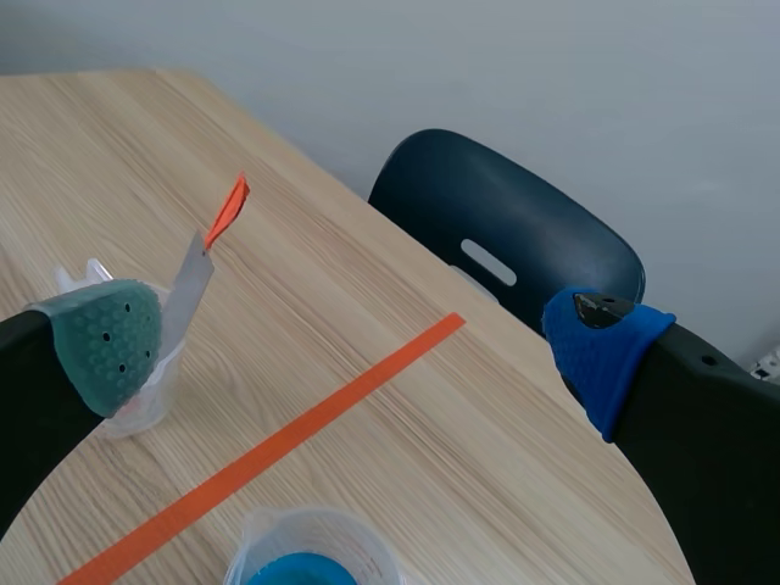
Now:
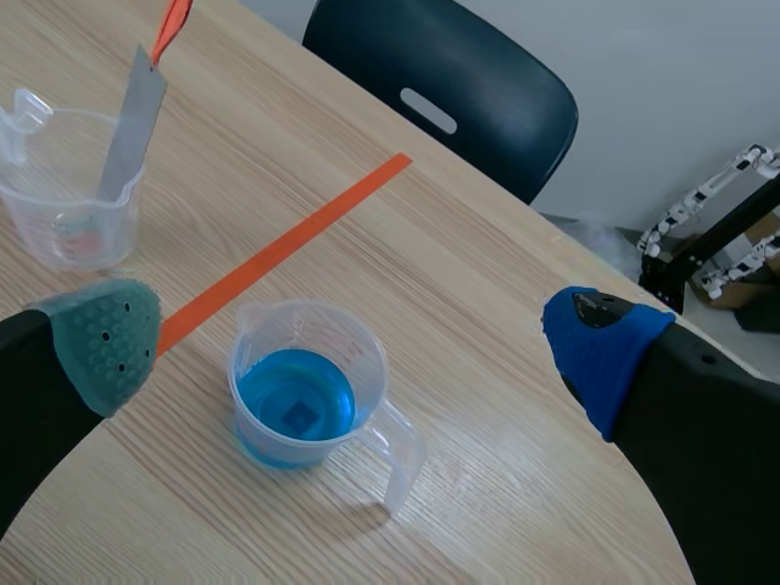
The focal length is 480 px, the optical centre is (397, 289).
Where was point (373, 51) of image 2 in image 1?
[436, 206]
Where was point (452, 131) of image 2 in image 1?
[512, 283]
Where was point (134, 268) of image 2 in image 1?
[164, 434]
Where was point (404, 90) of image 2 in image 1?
[464, 241]
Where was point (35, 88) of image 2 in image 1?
[119, 245]
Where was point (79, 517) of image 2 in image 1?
out of view
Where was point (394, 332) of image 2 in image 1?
[429, 527]
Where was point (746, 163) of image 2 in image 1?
out of view
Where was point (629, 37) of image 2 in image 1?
[699, 187]
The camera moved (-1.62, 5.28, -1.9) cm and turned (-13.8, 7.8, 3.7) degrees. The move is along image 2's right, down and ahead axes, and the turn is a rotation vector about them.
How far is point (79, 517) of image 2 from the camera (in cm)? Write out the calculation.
Match in image 1: out of view, so can't triangulate
Depth ≈ 26.9 cm
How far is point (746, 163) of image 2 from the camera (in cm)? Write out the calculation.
Match in image 1: out of view, so can't triangulate
Depth ≈ 139.5 cm
